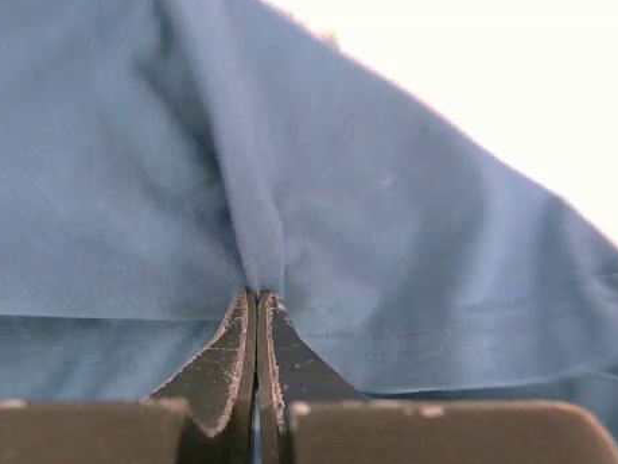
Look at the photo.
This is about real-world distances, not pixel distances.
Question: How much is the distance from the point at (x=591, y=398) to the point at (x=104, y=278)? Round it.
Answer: The distance from the point at (x=591, y=398) to the point at (x=104, y=278) is 20 centimetres.

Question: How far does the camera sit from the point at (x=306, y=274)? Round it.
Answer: Seen from the camera, the point at (x=306, y=274) lies at a depth of 20 centimetres.

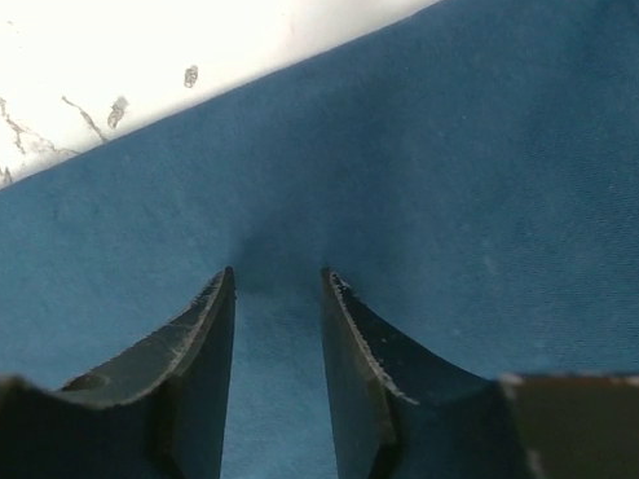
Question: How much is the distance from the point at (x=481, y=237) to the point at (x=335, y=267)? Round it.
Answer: The distance from the point at (x=481, y=237) to the point at (x=335, y=267) is 4 centimetres.

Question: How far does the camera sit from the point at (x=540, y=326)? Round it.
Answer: Seen from the camera, the point at (x=540, y=326) lies at a depth of 15 centimetres.

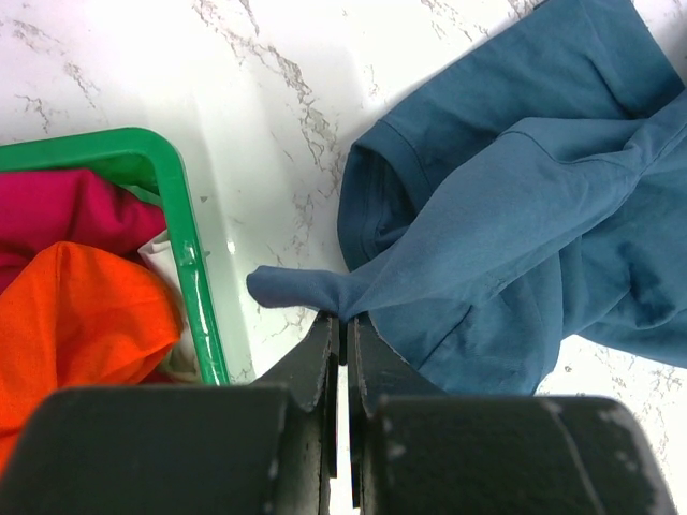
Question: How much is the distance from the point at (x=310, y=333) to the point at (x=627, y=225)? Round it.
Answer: The distance from the point at (x=310, y=333) to the point at (x=627, y=225) is 26 centimetres.

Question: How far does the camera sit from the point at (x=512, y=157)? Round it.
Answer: Seen from the camera, the point at (x=512, y=157) lies at a depth of 21 centimetres.

